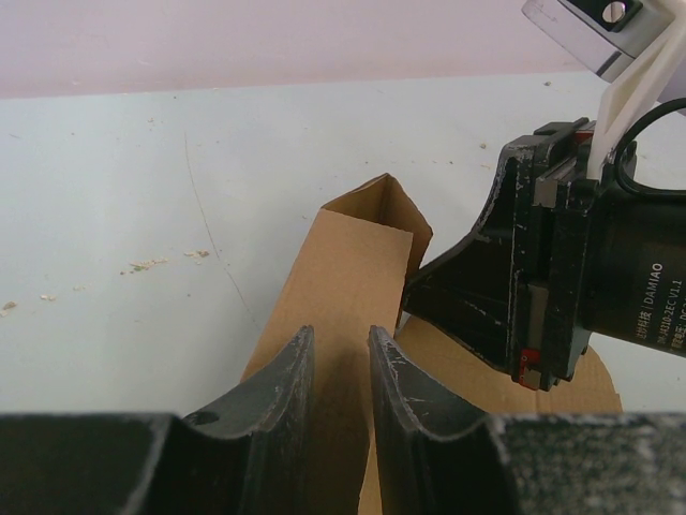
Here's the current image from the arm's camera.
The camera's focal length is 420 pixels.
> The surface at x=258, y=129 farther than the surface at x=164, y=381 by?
approx. 8.0in
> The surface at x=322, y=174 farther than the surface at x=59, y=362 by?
approx. 6.3in
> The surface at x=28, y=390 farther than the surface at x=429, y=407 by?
approx. 5.8in
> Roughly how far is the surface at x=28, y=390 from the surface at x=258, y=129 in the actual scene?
approx. 12.2in
